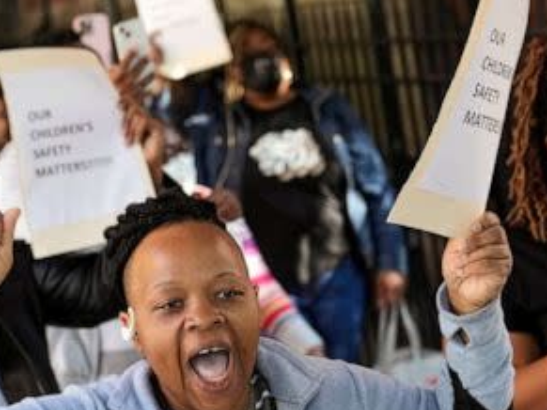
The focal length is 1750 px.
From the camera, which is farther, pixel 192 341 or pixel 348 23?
pixel 348 23

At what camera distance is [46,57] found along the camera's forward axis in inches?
169

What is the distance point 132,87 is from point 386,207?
273 cm

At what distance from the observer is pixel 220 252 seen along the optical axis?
9.61 ft

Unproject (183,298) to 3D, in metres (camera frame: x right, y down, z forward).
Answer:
(-0.15, 0.15, 2.88)

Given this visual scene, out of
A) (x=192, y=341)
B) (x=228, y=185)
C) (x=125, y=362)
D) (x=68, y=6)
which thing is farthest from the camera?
(x=68, y=6)

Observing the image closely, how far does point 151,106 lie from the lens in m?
6.61

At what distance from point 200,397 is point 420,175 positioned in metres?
0.50

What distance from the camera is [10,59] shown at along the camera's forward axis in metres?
4.14

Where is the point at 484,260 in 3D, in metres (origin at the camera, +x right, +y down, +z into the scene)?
(0.34, 0.09, 2.85)

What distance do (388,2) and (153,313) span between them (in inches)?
301

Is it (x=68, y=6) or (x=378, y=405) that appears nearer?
(x=378, y=405)

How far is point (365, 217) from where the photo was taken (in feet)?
24.7

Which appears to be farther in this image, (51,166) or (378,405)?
(51,166)

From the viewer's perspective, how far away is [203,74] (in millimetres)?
7858

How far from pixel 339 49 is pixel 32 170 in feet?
17.8

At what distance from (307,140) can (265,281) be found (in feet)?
5.61

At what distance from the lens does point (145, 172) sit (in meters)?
4.53

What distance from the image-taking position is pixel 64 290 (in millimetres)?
4545

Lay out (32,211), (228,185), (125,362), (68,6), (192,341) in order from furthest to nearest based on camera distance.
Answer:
(68,6) → (228,185) → (125,362) → (32,211) → (192,341)

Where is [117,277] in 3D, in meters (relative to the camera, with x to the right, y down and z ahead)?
(-0.27, 0.13, 3.06)

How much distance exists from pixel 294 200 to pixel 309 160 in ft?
0.60

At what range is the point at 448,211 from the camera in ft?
9.41
